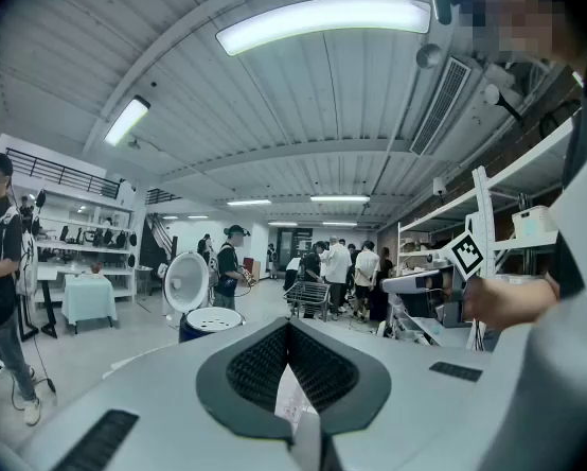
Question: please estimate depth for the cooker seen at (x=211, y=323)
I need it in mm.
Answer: 586 millimeters

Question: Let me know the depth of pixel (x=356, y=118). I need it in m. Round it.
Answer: 1.68 meters

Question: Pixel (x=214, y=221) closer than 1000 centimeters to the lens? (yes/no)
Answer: Yes

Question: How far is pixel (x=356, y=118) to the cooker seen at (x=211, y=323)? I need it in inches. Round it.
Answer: 94 inches

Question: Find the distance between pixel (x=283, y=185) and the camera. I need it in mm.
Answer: 3793 millimeters

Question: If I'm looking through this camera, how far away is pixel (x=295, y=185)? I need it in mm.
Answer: 3780 millimeters

